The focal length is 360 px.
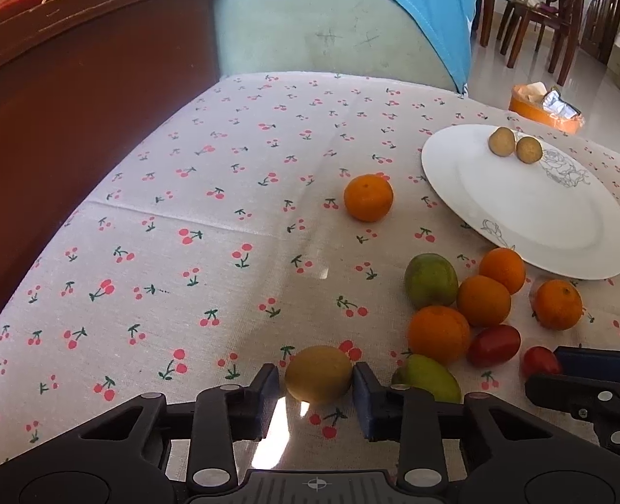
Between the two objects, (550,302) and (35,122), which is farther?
(35,122)

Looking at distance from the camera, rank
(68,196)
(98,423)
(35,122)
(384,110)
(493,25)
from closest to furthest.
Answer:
(98,423) → (35,122) → (68,196) → (384,110) → (493,25)

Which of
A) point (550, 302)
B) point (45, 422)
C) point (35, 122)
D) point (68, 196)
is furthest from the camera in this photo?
point (68, 196)

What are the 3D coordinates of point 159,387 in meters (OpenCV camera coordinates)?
(-0.075, 0.066, 0.160)

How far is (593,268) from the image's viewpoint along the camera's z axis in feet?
0.651

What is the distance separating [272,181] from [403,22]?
0.264m

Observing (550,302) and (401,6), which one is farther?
(401,6)

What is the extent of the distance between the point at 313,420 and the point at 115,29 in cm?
34.1

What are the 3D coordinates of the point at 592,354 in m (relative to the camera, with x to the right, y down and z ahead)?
(0.146, 0.049, 0.139)

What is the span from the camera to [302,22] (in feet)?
1.249

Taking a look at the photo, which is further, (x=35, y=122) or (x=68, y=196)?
(x=68, y=196)

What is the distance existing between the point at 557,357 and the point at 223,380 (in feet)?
0.580

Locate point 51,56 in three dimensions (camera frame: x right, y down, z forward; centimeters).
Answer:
(-19.4, -15.4, 19.1)

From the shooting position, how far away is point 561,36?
5.068 ft

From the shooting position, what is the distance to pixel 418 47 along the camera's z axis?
36.4 cm

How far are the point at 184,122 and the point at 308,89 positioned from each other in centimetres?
15.2

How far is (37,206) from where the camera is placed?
0.222 metres

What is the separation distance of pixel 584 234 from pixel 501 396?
0.174m

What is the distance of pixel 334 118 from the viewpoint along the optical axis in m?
0.347

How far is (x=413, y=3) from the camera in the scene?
32.5cm

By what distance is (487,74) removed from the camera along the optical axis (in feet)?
5.107

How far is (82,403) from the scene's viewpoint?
150 mm

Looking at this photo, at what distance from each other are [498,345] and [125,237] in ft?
0.792
